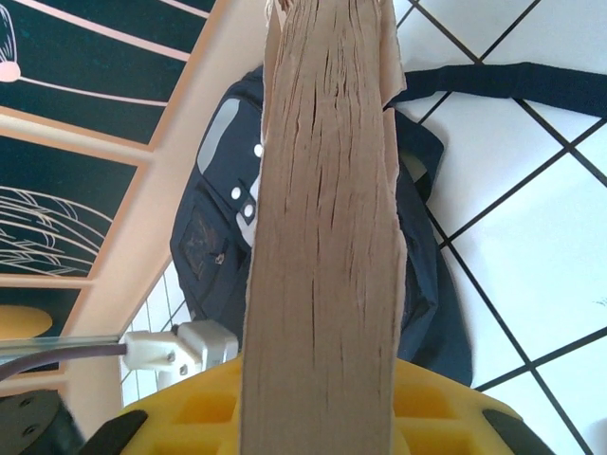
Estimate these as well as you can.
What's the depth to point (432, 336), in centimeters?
27.8
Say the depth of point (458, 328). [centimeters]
27.3
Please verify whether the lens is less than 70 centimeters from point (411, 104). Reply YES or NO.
YES.
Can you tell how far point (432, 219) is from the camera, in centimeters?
30.2
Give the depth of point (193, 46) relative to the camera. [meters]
0.444
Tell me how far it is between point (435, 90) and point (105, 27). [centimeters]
35.1
